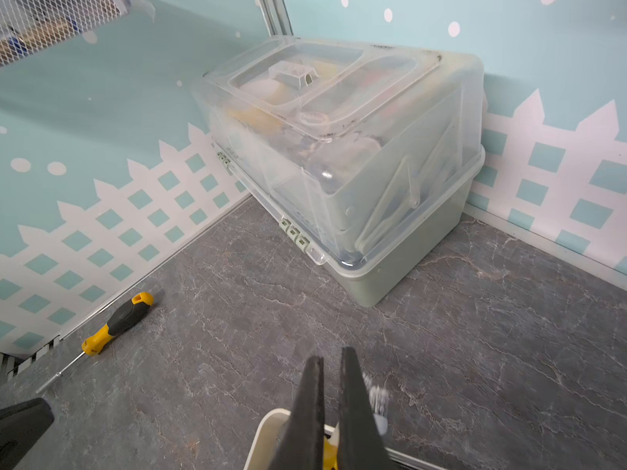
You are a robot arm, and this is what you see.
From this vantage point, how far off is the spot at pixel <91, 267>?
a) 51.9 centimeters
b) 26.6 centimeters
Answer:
a
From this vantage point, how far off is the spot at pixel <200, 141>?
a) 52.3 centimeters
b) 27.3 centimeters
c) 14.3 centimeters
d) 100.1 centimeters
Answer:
a
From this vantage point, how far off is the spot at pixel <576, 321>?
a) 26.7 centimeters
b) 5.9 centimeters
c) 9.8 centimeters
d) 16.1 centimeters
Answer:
a
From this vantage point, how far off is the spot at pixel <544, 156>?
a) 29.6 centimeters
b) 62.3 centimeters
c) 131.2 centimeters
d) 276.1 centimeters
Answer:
a
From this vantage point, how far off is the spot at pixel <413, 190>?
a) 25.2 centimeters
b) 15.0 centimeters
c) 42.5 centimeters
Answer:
a
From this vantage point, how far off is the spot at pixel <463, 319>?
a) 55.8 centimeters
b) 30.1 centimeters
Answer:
b
